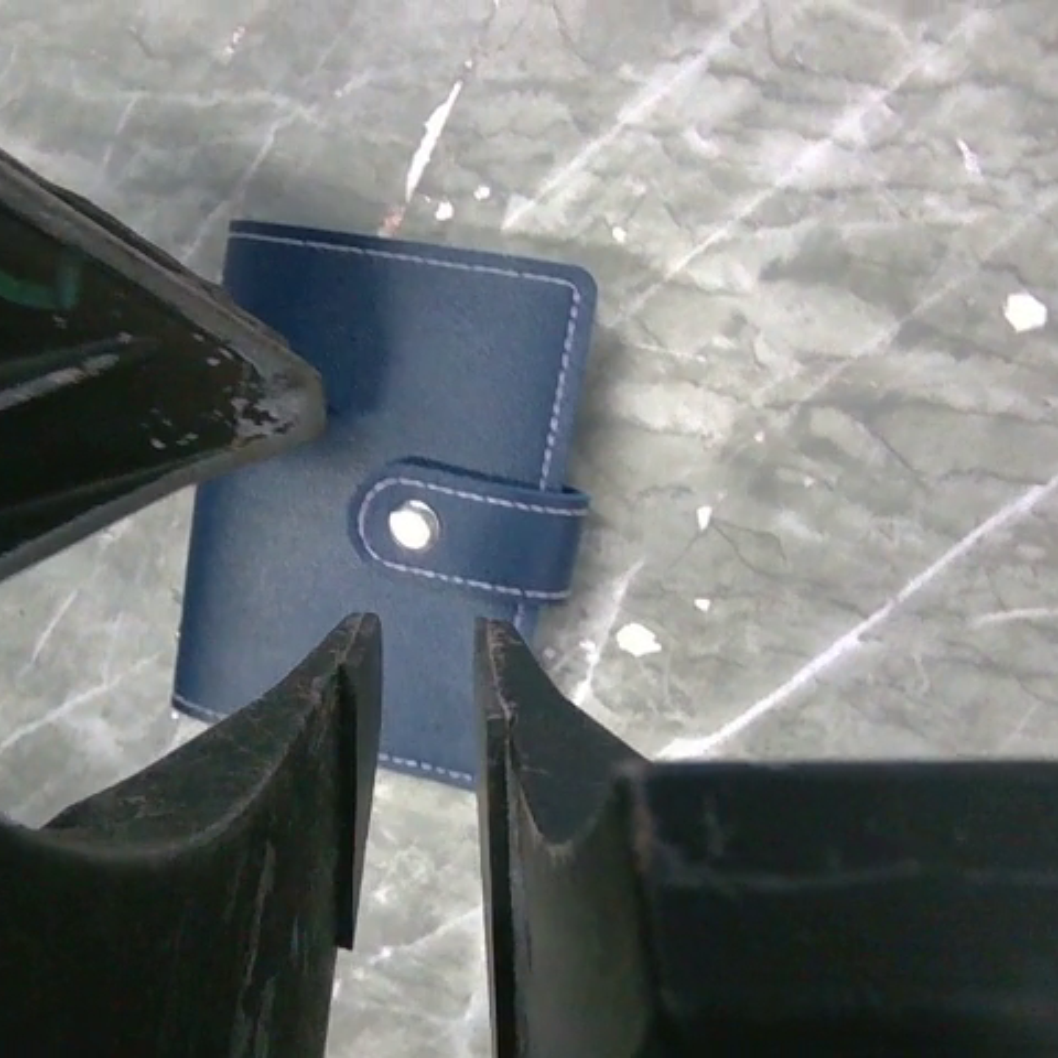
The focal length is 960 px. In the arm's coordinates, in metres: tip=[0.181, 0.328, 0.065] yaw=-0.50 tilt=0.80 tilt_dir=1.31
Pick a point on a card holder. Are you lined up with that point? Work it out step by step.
Card holder: pixel (408, 523)
Spot straight below the gripper: (476, 605)
Gap right in the picture ≈ -0.013 m
Gap up in the picture ≈ 0.016 m
Picture right, in the arm's axes = (cos(yaw), sin(yaw)) = (cos(-0.50), sin(-0.50)) = (0.878, -0.479)
Picture up, in the arm's axes = (-sin(yaw), cos(yaw)) = (0.479, 0.878)
Move = gap right × picture right + gap up × picture up = -0.013 × (0.878, -0.479) + 0.016 × (0.479, 0.878) = (-0.004, 0.020) m
Target = tip + move = (0.181, 0.328) + (-0.004, 0.020) = (0.177, 0.348) m
Distance to move = √((-0.004)² + 0.020²) = 0.02040 m
Lined up (within 0.02 m)? 0.02040 ≥ 0.02, so no
